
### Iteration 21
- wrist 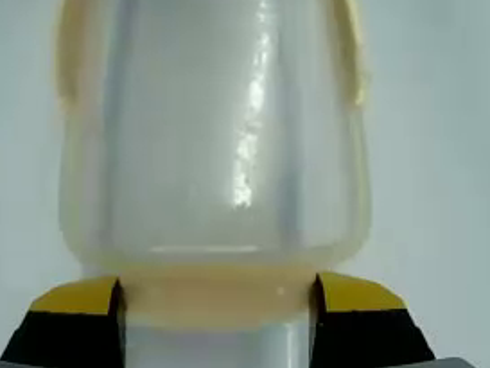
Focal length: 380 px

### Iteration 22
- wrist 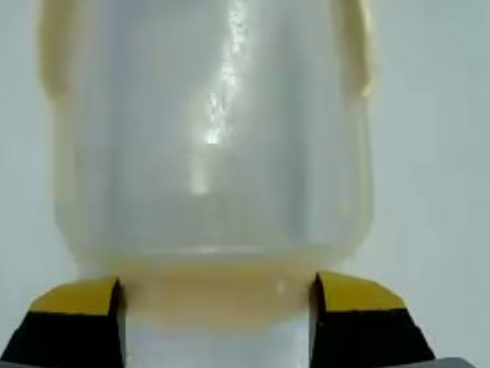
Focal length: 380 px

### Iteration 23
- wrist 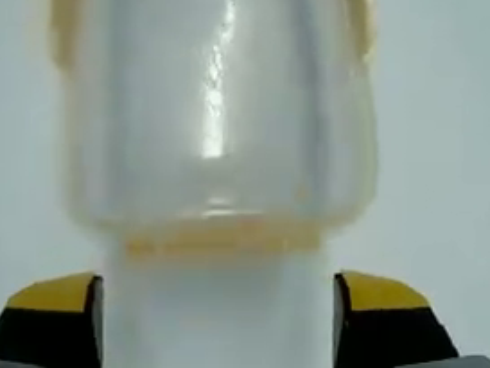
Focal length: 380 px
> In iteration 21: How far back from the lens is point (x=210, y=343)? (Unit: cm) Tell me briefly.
Somewhere near 19.9 cm.
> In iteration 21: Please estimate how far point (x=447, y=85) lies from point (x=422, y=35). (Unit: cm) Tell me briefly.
approx 4.6 cm
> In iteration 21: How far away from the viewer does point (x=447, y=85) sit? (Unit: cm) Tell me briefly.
Roughly 25.8 cm from the viewpoint.
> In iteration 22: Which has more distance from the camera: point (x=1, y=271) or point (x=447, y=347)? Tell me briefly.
I'd go with point (x=447, y=347).
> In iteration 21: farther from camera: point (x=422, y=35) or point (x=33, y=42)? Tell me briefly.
Looks like point (x=422, y=35).
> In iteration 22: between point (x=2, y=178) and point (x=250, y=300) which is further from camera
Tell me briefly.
It would be point (x=2, y=178).
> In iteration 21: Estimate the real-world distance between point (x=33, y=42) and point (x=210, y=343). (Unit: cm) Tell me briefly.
Around 21.9 cm.
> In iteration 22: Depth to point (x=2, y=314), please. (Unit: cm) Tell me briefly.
The camera is 19.1 cm from point (x=2, y=314).
